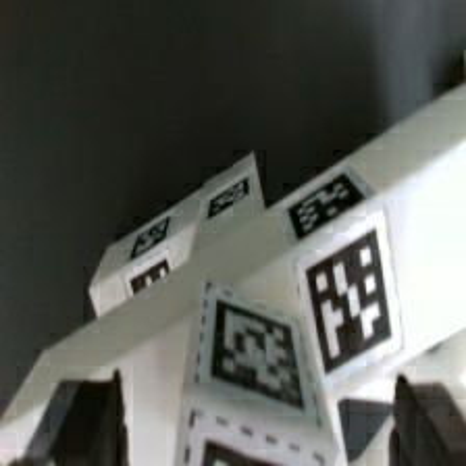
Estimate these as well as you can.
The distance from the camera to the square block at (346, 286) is 0.09 m.
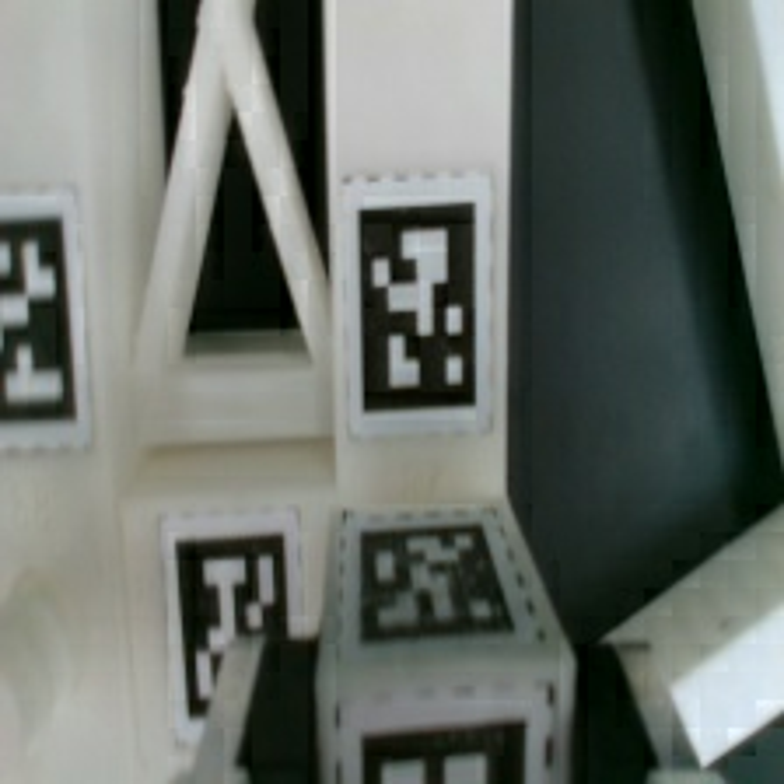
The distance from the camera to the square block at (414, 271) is 0.09 m.
